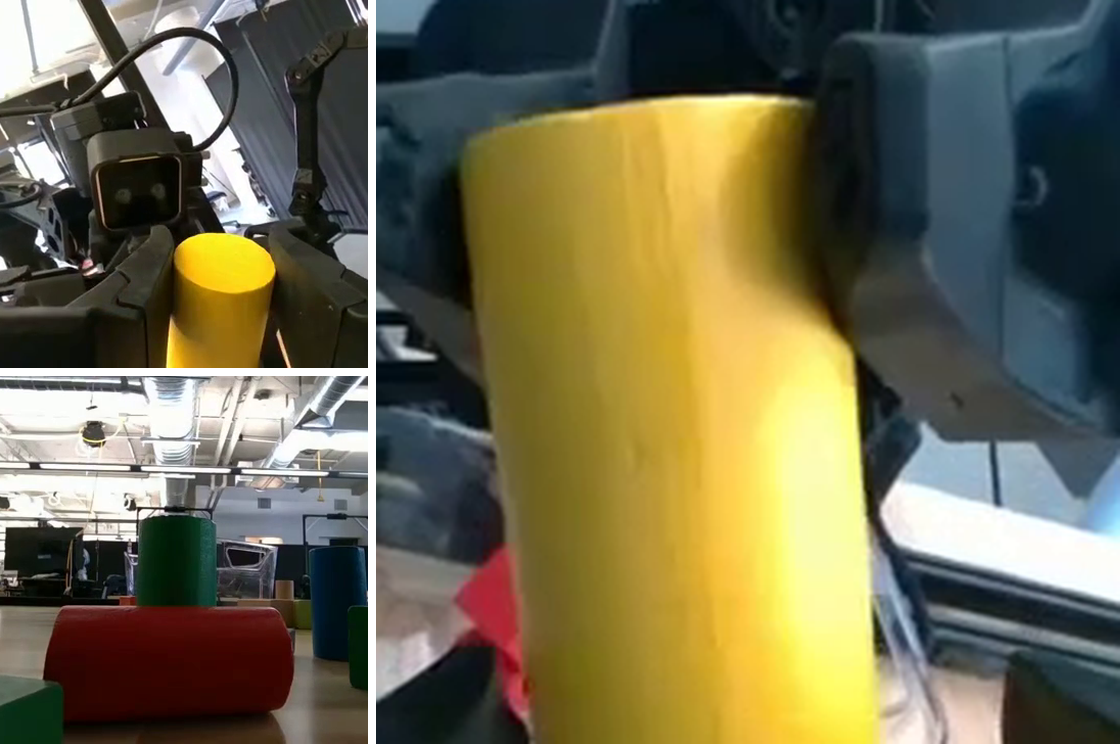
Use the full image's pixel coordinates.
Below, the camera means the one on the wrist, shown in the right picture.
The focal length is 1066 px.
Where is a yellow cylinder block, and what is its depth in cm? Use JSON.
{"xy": [686, 476], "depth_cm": 7.8}
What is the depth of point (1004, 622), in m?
0.580
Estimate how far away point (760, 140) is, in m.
0.077
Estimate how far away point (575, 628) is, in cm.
8.3
